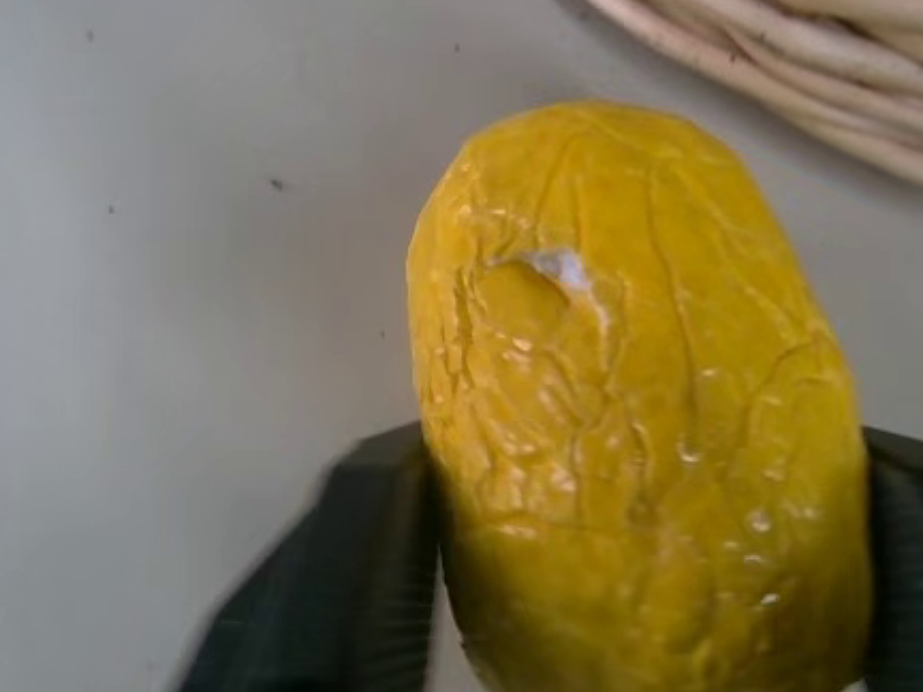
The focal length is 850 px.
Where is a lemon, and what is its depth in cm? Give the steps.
Location: (633, 379)
Opposite edges: (444, 489), (860, 425)
Size in the image = √((860 - 444)² + (489 - 425)²) = 421 px
True size ≈ 4.0 cm
Depth = focal length × true size / size in the image = 850 × 4.0 / 421 = 8.1 cm
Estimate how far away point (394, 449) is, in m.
0.086
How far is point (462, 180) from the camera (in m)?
0.087
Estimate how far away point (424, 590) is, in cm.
8.2
